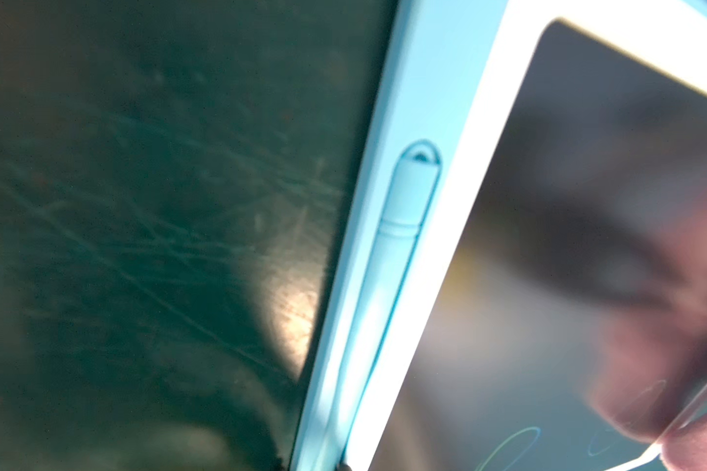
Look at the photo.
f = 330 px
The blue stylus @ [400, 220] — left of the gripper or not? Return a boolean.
false
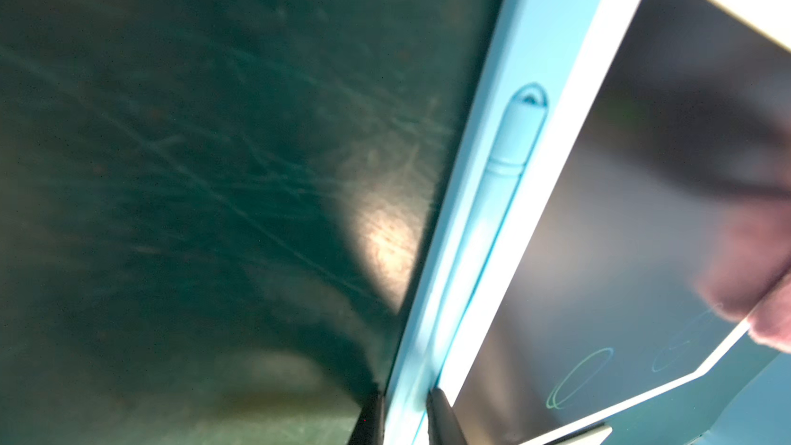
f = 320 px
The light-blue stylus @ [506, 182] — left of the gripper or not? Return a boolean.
false
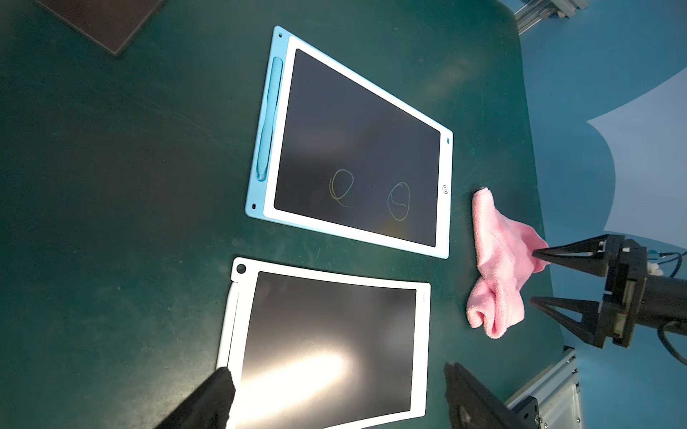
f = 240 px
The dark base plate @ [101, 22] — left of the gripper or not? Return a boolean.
true
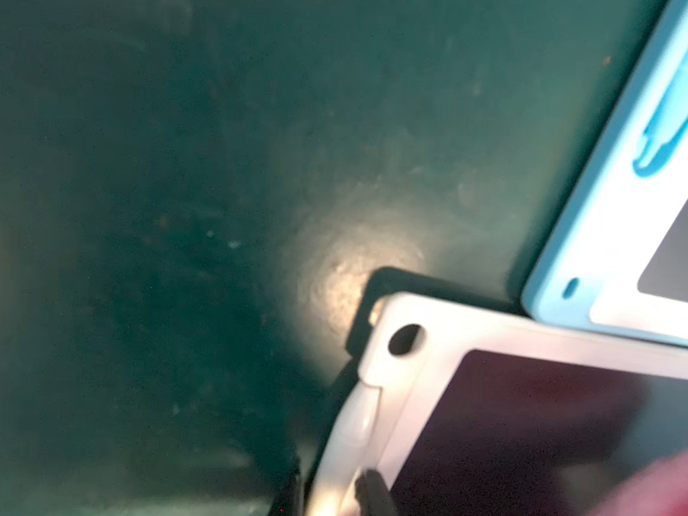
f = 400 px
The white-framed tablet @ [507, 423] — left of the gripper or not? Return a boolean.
false
